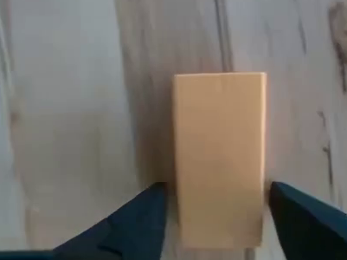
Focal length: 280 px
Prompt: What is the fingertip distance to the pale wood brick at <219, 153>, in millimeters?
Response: 22mm in a straight line.

